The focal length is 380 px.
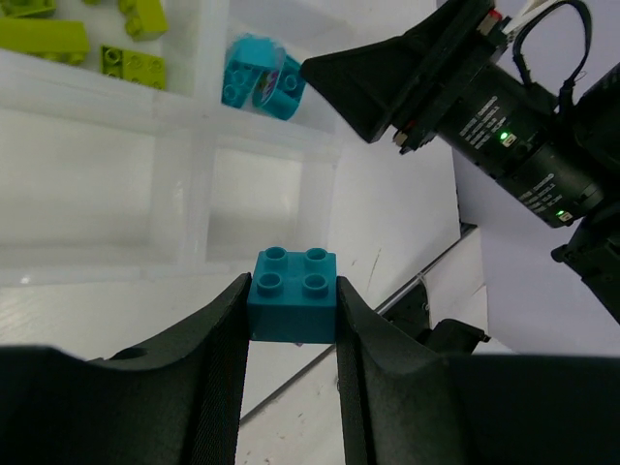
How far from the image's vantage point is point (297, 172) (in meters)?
0.432

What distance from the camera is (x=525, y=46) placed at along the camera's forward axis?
0.518m

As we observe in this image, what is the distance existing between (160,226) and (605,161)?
307 millimetres

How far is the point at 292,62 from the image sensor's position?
0.363m

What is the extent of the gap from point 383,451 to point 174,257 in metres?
0.245

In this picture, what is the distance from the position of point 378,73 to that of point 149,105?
0.492ft

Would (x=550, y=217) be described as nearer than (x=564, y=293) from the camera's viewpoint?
Yes

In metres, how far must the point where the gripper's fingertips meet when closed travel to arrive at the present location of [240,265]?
0.174

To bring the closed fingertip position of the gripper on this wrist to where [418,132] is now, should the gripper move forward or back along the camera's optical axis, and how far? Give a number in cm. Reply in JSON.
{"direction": "forward", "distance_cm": 8.9}

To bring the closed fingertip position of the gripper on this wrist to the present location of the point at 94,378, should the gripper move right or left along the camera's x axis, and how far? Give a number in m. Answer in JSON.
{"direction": "left", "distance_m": 0.019}

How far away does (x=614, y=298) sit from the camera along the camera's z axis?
0.745 feet

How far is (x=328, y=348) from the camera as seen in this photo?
513 mm

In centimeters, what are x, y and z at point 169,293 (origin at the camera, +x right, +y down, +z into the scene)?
(-13.2, 5.5, 35.8)

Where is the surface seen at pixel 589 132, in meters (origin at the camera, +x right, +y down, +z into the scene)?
(0.149, -0.054, 0.199)

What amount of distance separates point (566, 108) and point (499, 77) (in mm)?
41

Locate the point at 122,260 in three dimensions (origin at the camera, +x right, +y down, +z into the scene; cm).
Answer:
(-13.4, 1.8, 27.1)

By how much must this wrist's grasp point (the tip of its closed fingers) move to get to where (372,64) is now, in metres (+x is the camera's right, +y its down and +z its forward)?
(0.046, -0.125, 0.088)

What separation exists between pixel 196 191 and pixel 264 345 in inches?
9.13

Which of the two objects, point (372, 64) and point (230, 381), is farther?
point (372, 64)

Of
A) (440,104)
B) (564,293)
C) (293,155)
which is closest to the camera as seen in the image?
(440,104)

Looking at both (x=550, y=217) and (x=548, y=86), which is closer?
(x=550, y=217)

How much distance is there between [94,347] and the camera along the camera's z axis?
0.323 metres

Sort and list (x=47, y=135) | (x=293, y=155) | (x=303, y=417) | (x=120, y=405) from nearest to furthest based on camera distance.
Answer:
(x=120, y=405) < (x=47, y=135) < (x=293, y=155) < (x=303, y=417)

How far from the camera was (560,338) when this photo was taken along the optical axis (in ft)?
2.286

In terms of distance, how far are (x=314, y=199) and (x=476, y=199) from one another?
403 millimetres

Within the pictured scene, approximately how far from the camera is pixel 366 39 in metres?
0.470

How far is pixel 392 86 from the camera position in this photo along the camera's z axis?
0.234 metres
